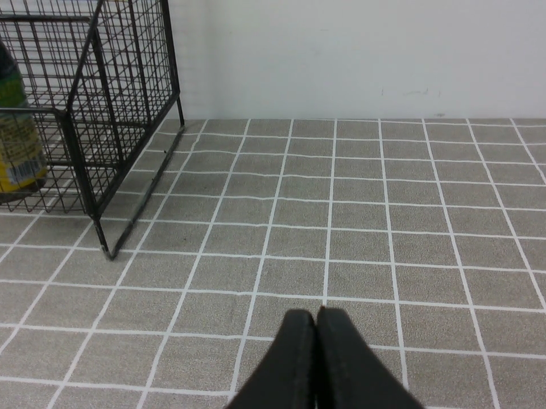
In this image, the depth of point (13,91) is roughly 35 centimetres.
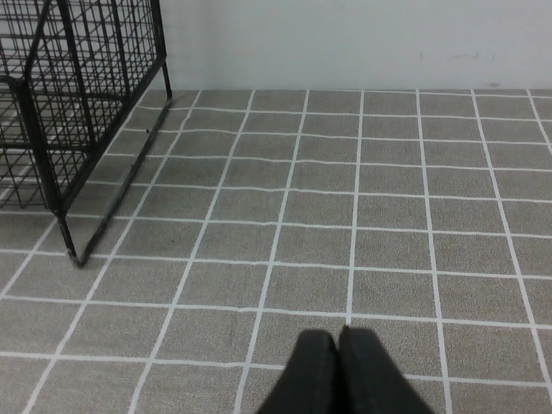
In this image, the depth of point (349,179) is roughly 47 centimetres.
